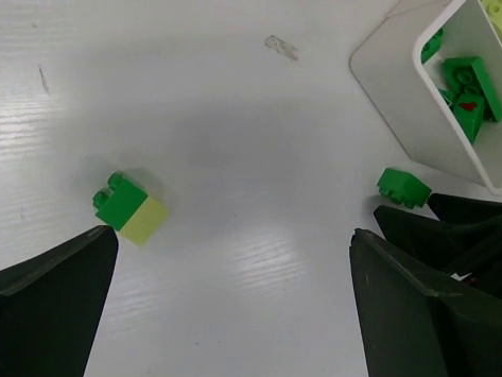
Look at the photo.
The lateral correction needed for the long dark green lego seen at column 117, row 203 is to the left.
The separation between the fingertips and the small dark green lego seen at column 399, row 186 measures 25.3 cm.
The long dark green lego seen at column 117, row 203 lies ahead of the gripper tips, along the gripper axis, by 8.5 cm.
